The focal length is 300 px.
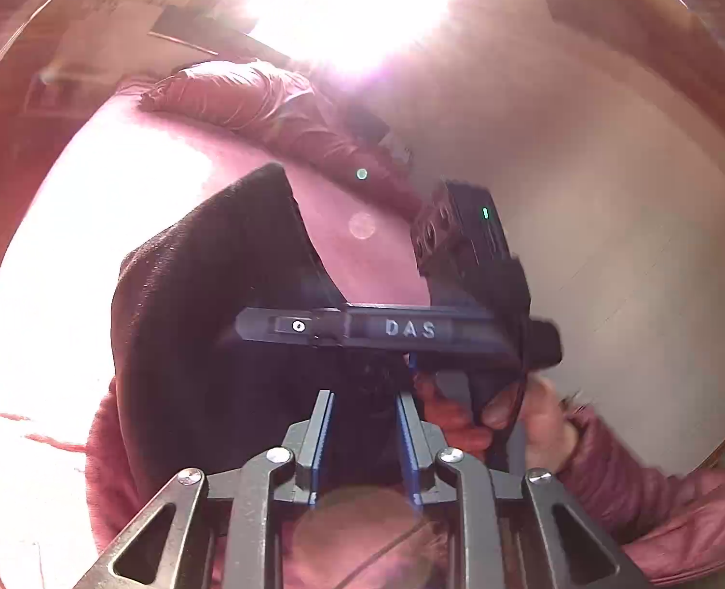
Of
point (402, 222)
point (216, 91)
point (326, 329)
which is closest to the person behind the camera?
point (326, 329)

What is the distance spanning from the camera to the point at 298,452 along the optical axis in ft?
0.26

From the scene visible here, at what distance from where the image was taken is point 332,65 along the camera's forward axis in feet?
5.23

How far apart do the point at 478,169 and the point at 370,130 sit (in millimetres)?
902

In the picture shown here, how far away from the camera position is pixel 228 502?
5.9 centimetres

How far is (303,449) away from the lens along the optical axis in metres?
0.08

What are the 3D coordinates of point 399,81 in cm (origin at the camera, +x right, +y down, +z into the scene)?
(28.6, -170.7, 191.0)

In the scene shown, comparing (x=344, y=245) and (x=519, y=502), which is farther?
(x=344, y=245)

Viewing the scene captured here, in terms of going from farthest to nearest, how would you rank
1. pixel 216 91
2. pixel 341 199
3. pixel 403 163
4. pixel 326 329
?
pixel 403 163 → pixel 341 199 → pixel 216 91 → pixel 326 329

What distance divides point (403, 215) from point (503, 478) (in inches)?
69.07

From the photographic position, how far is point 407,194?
5.426ft

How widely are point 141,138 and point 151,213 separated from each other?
0.37 m

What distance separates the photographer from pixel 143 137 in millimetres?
536

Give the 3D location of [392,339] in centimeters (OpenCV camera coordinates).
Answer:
(1.2, 1.9, 12.2)

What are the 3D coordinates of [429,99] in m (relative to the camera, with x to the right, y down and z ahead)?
(0.564, -1.692, 2.112)

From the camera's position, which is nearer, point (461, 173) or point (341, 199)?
point (341, 199)

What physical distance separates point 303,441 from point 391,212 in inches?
64.87

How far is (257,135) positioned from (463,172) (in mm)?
1585

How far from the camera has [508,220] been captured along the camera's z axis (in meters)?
1.81

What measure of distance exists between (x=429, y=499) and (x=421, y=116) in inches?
107.57

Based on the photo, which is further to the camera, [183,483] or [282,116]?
[282,116]

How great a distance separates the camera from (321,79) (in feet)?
5.22

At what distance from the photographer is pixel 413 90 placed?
2.02m
